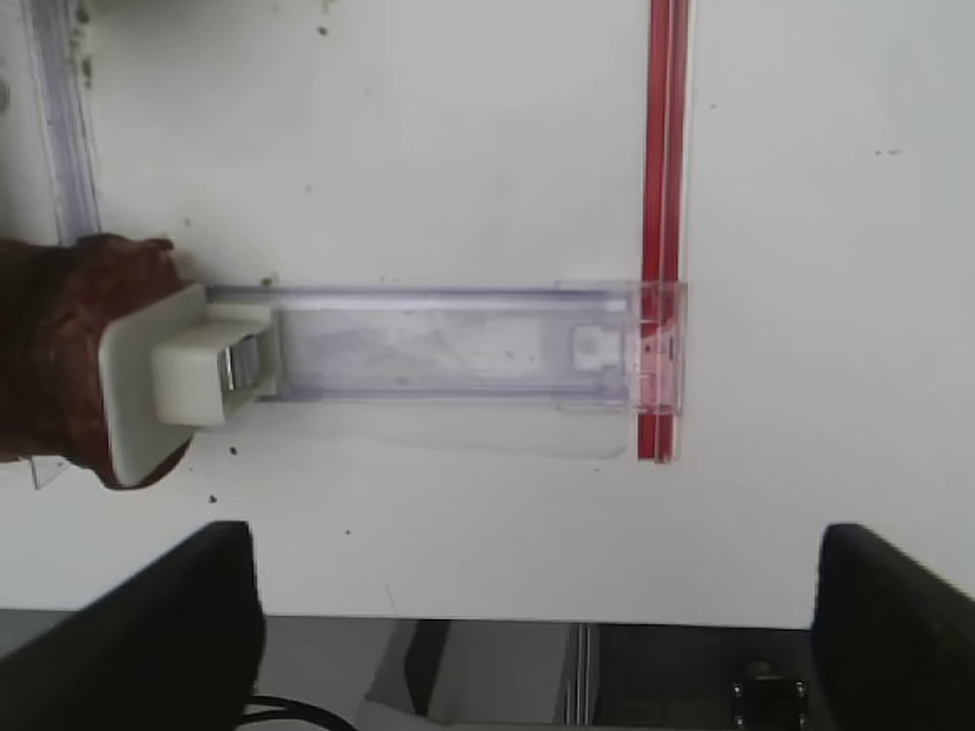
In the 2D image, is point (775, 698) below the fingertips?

yes

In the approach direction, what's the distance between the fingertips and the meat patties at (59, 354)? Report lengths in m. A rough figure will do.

0.07 metres

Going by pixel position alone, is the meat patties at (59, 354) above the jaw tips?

yes

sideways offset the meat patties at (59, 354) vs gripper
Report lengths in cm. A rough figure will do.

left: 10 centimetres

